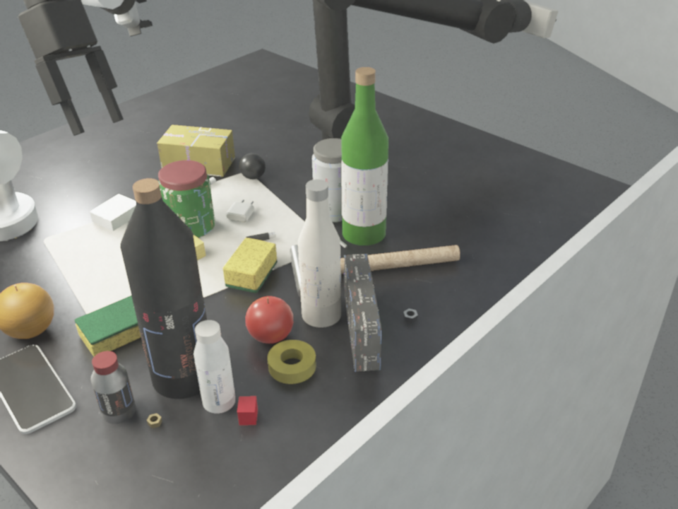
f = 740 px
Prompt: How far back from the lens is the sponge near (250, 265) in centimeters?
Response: 117.1 centimetres.

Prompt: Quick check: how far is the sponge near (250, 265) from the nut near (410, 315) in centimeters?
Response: 26.4 centimetres.

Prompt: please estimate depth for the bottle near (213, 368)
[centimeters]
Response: 93.4 centimetres.

